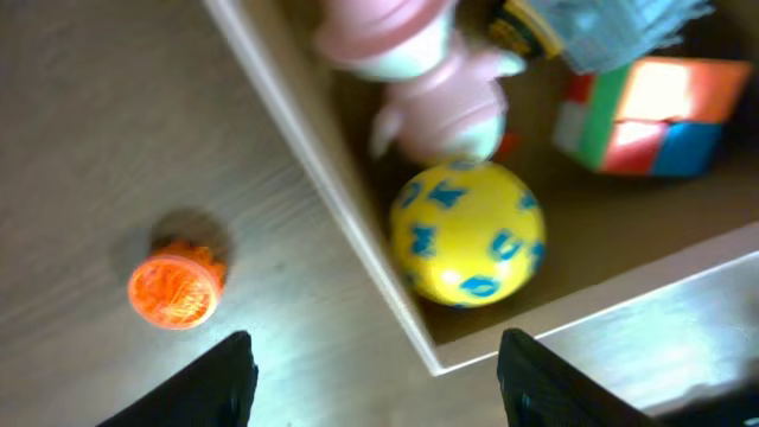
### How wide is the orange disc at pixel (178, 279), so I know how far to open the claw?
about 5.5 cm

